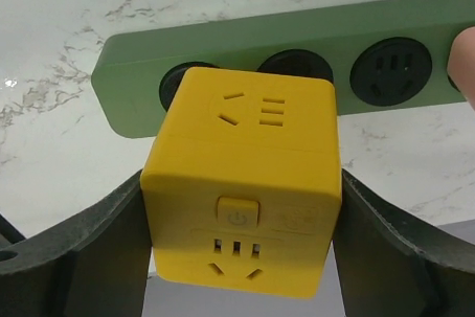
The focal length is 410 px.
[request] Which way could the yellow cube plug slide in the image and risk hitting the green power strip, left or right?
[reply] Left
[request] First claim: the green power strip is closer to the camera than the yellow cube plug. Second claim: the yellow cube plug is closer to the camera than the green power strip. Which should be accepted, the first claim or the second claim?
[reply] The second claim
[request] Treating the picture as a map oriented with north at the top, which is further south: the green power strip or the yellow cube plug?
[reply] The yellow cube plug
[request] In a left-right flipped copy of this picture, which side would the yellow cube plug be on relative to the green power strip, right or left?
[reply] Left
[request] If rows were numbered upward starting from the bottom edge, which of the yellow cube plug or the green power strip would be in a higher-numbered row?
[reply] The green power strip
